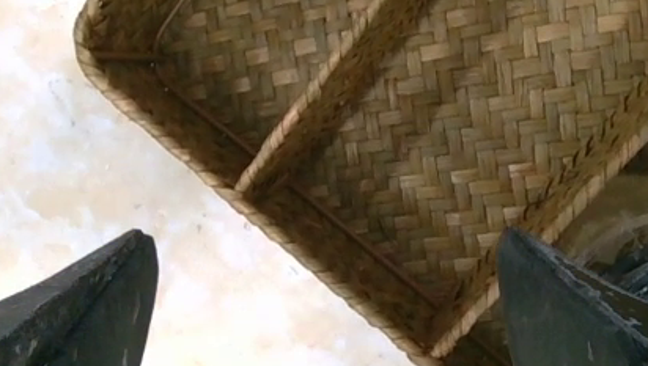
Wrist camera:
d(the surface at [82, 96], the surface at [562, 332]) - 25.8 cm
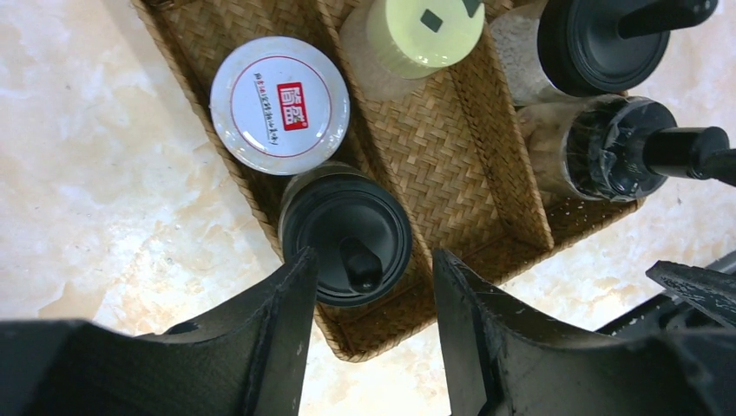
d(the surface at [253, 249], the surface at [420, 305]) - 13.0 cm
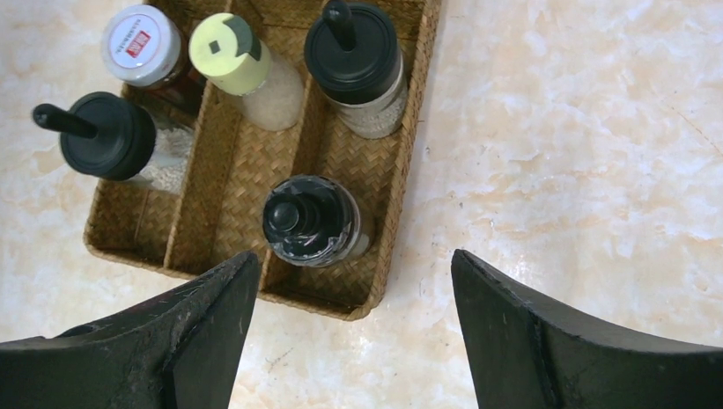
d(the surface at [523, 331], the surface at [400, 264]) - 25.1 cm
